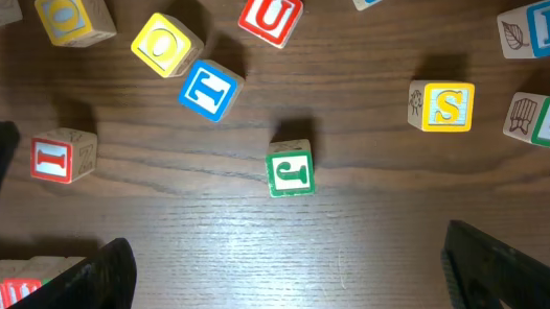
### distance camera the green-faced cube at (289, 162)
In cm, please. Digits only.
22.1

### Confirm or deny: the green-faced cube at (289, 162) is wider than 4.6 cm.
No.

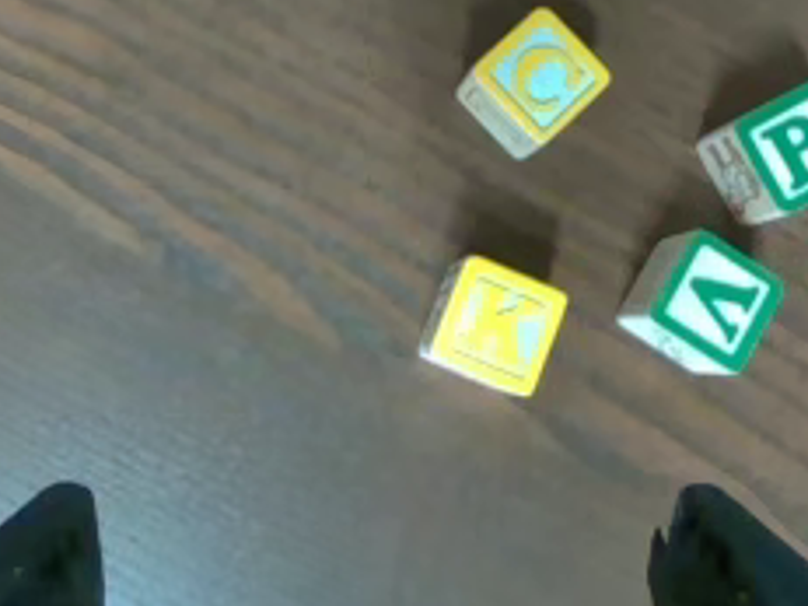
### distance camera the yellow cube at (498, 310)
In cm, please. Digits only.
30.9

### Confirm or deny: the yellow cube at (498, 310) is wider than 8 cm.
No.

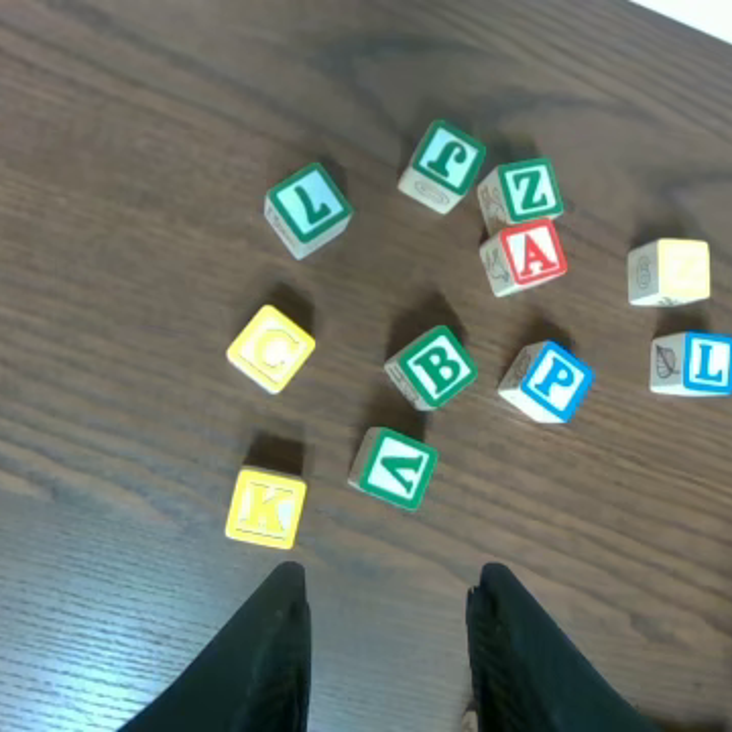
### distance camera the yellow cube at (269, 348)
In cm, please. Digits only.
29.7

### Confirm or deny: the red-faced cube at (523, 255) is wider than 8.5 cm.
No.

